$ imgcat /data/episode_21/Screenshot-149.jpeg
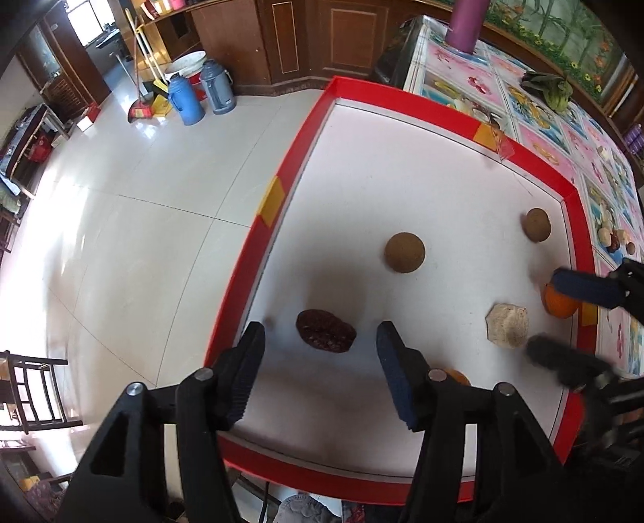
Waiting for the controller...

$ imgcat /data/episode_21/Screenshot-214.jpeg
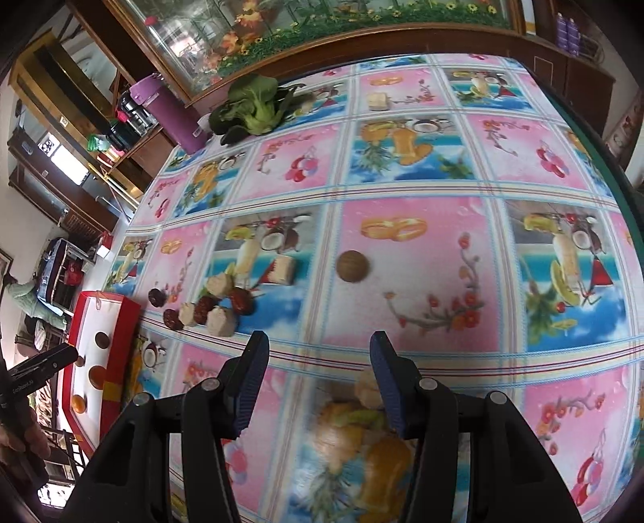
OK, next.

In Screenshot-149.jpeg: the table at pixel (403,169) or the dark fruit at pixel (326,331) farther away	the table
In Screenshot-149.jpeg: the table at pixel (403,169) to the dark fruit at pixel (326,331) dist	12.1 cm
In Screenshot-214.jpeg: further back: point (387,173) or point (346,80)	point (346,80)
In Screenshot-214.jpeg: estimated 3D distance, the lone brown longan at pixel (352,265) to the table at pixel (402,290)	4.0 cm
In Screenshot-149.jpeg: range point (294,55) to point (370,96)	136.6 cm
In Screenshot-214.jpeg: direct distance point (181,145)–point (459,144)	52.4 cm
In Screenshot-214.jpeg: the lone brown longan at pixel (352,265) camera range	16.9 cm
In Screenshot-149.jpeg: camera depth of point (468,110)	20.2 cm
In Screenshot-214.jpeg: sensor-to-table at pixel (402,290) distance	16.7 cm
